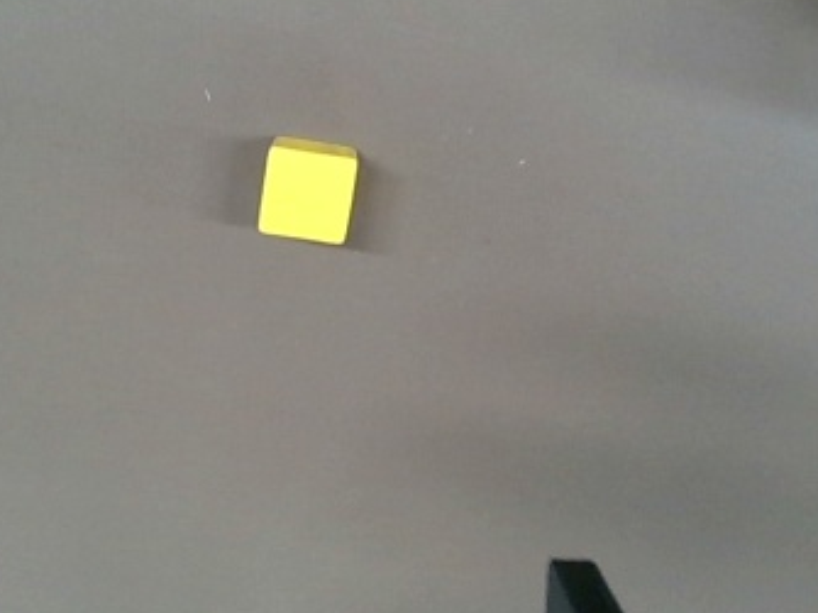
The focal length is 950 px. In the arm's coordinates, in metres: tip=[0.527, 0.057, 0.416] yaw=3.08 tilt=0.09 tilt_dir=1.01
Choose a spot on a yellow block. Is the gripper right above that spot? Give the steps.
Yellow block: pixel (311, 174)
Where the gripper would land: (343, 216)
Error right in the picture ≈ -0.017 m
Error up in the picture ≈ 0.023 m
Picture right, in the arm's axes = (cos(yaw), sin(yaw)) = (cos(3.08), sin(3.08)) = (-0.998, 0.062)
Picture up, in the arm's axes = (-sin(yaw), cos(yaw)) = (-0.062, -0.998)
Move = error right * picture right + error up * picture up = -0.017 * (-0.998, 0.062) + 0.023 * (-0.062, -0.998) = (0.016, -0.024) m
New position = tip + move = (0.527, 0.057) + (0.016, -0.024) = (0.543, 0.033) m
Distance to move = sqrt(0.016^2 + (-0.024)^2) = 0.029 m
Lined up (within 0.02 m)? 0.029 >= 0.02, so no
